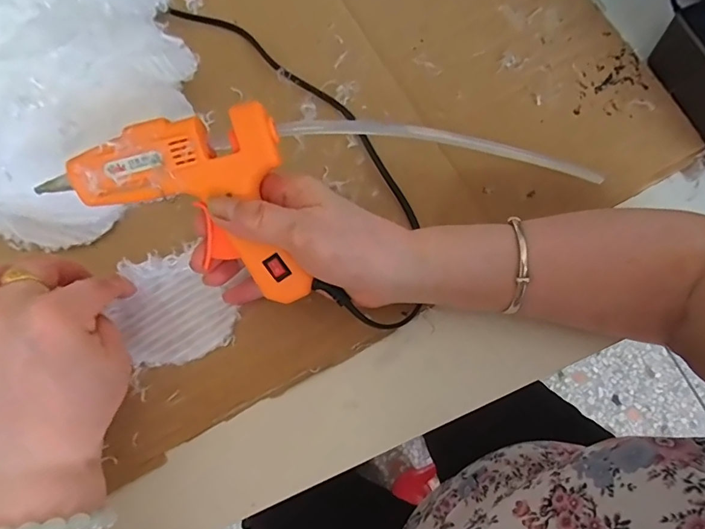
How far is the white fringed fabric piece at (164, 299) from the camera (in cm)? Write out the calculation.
Edges: (105, 314), (239, 314)
Actual size ≈ 9.2 cm
Apparent size = 239 − 105 = 134 px
Focal length ≈ 460 px
Depth = focal length × actual size ÷ apparent size = 460 × 9.2 ÷ 134 = 31.6 cm
